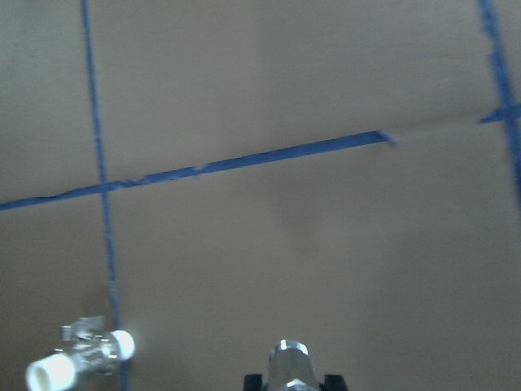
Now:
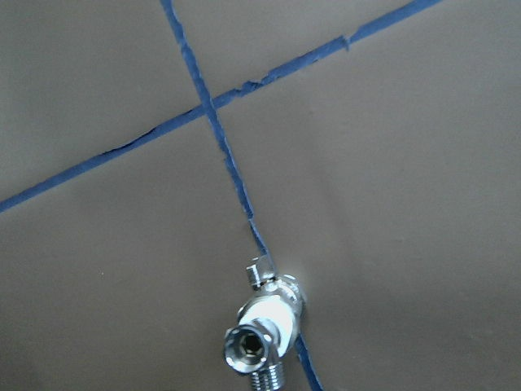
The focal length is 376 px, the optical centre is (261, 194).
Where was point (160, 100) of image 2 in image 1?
[77, 172]
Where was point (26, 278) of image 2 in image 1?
out of view
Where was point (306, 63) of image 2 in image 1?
[168, 179]
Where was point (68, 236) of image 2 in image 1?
[9, 247]
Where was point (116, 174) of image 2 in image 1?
[42, 215]
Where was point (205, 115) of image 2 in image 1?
[100, 193]
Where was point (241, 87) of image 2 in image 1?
[124, 181]
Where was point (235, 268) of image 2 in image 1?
[95, 312]
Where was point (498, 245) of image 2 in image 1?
[259, 369]
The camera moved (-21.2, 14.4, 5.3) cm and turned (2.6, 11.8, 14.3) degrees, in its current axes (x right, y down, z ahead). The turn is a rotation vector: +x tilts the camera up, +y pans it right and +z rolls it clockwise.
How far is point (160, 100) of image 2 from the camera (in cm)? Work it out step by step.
Same point in image 1: (77, 172)
Lens distortion: small
Without the rotation = (77, 172) rotated by (-2.6, -11.8, -14.3) degrees = (-28, 250)
Parallax in x = -28 - 160 = -188 px
Pixels from centre = -28 - 261 = -289 px
Depth = (focal length * move right - pixels from centre * move ahead) / parallax = (376 * (-21.2) - (-289) * 5.3) / (-188) = (-7971.2 - (-1531.7)) / (-188) = -6439.5 / (-188) = 34.3 cm
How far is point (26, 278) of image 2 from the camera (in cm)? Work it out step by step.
Same point in image 1: out of view, so can't triangulate
Estimated depth: about 37.7 cm
